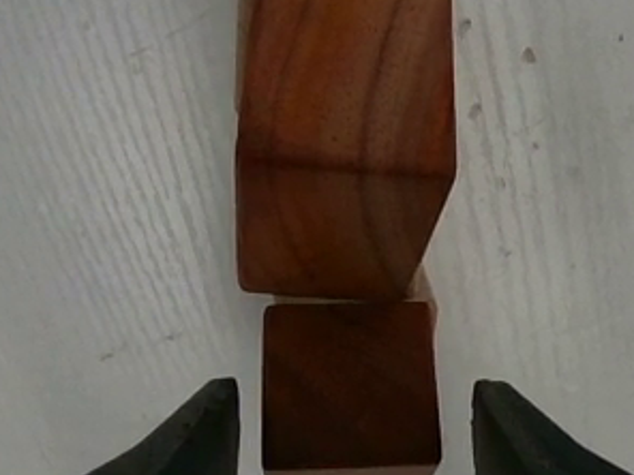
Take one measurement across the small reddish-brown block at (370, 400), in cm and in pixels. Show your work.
Physical size ≈ 3.0 cm
Edges: (264, 404), (435, 398)
Size in the image = √((435 − 264)² + (404 − 398)²) = 171 px
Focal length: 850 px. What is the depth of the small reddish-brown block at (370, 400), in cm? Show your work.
Distance from the camera = focal length × physical size ÷ size in the image = 850 × 3.0 ÷ 171 = 14.9 cm
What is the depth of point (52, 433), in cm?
20.1
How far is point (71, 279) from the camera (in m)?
0.188
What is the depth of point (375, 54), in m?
0.124
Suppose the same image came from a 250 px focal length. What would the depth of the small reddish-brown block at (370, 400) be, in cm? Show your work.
Distance from the camera = focal length × physical size ÷ size in the image = 250 × 3.0 ÷ 171 = 4.4 cm
